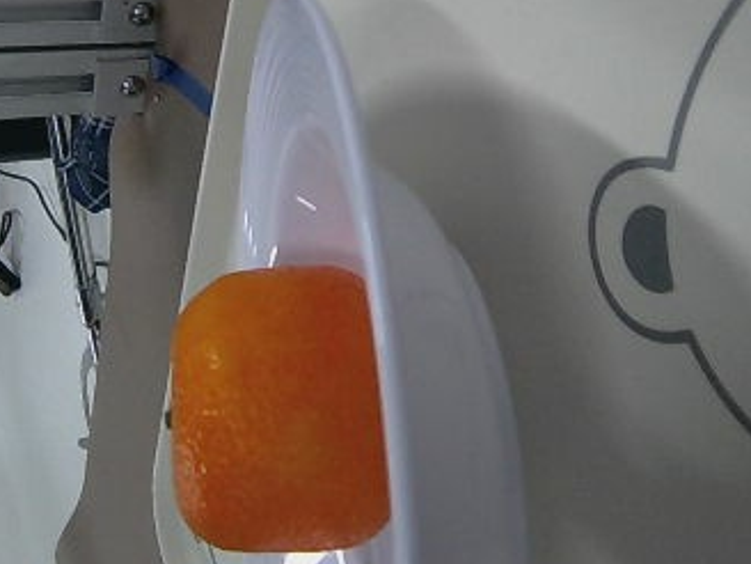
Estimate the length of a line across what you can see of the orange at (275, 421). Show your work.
Actual span ≈ 5.6 cm
Edges: (260, 268), (288, 551)
Apparent span = √((288 - 260)² + (551 - 268)²) = 284 px
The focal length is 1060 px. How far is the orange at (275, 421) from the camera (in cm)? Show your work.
Depth = focal length · actual span / apparent span = 1060 · 5.6 / 284 = 20.9 cm
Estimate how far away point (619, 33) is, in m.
0.208
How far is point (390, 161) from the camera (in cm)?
28.5
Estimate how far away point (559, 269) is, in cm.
22.9
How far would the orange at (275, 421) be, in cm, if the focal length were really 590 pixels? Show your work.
Depth = focal length · actual span / apparent span = 590 · 5.6 / 284 = 11.6 cm
